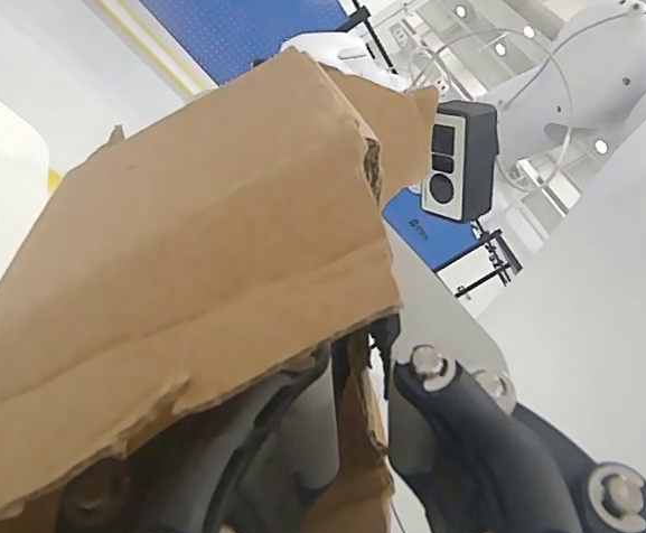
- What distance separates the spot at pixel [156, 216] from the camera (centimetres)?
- I'd say 9.6 centimetres.
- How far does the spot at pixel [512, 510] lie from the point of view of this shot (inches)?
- Roughly 2.7 inches from the viewpoint.
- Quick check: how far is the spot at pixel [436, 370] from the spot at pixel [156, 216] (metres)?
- I'd say 0.056 metres.
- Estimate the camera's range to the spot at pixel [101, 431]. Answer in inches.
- 2.9 inches or so.
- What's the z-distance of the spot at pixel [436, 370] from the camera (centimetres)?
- About 9.1 centimetres from the camera.
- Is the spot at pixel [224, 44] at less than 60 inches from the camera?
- No.
